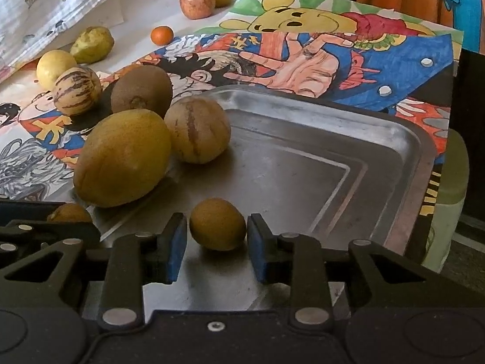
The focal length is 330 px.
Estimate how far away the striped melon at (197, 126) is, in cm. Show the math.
Physical span ≈ 4.7 cm
Endpoints: (189, 97), (208, 162)
Span in the image = √((208 - 189)² + (162 - 97)²) = 68 px
Distance from the camera = focal length · physical span / span in the image = 330 · 4.7 / 68 = 22.8 cm
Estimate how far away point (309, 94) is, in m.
0.282
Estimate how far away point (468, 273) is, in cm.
66.0
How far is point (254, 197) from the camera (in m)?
0.196
